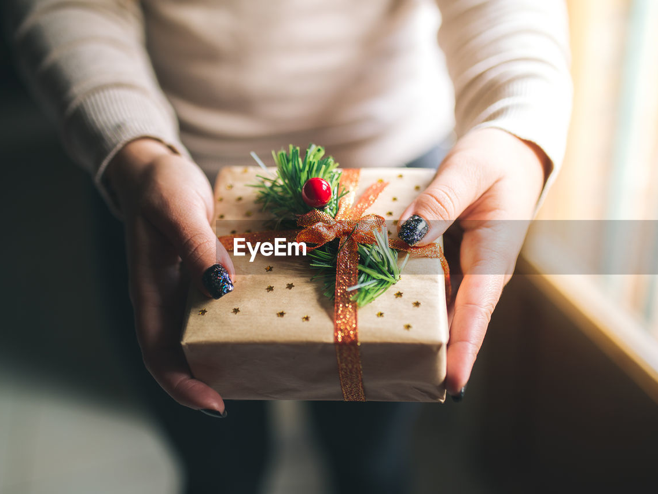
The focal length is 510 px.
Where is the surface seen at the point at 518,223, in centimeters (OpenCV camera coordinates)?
(19, -2, 50)

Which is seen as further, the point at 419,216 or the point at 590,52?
the point at 590,52

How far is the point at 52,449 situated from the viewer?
1227mm

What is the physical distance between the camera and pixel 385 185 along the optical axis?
1.75ft

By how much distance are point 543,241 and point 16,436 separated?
1.33 meters

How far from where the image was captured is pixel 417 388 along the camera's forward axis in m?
0.44

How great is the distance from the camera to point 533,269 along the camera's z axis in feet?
3.50

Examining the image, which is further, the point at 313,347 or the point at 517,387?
the point at 517,387

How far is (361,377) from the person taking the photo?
17.2 inches

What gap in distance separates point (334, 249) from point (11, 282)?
1.46 m

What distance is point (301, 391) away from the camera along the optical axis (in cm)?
46

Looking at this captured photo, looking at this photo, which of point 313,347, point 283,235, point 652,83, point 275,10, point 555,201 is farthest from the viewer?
point 555,201

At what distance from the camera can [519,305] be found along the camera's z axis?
105cm

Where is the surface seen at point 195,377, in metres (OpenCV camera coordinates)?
(-0.12, 0.12, 0.46)

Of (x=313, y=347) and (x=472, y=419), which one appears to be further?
(x=472, y=419)

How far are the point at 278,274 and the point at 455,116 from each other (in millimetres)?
309

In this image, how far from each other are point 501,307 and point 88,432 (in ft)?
3.67

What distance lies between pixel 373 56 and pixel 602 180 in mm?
533

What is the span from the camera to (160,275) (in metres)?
0.50

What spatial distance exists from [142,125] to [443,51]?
0.37 m

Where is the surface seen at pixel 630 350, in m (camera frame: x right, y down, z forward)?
(0.46, 0.16, 0.78)

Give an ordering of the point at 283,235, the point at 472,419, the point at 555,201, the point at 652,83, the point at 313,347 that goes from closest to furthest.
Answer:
the point at 313,347 → the point at 283,235 → the point at 652,83 → the point at 555,201 → the point at 472,419

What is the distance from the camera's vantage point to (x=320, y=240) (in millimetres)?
459
